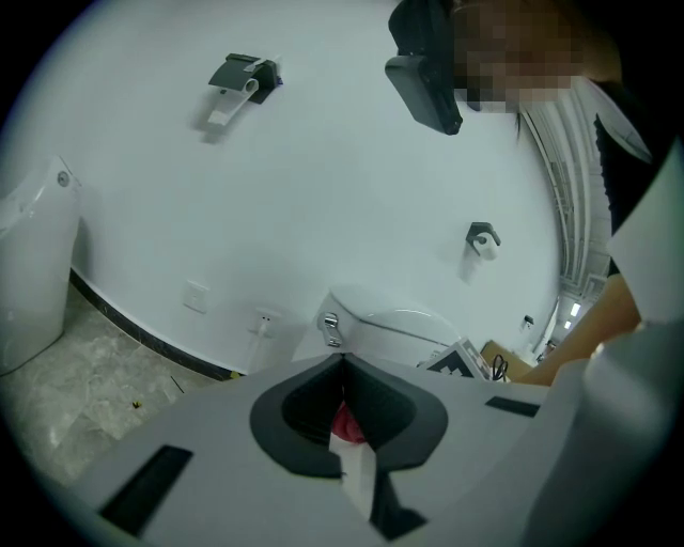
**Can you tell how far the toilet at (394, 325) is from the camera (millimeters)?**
I'd say 266 millimeters.

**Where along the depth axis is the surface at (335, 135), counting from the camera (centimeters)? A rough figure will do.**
The camera is 42 centimeters from the surface at (335, 135).

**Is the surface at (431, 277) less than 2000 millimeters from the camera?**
Yes

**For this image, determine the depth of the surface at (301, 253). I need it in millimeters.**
488 millimeters from the camera.

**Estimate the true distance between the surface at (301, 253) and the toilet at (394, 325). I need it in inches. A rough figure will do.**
Best guess: 14 inches.

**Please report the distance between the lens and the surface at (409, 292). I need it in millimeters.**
Estimated at 625 millimeters.

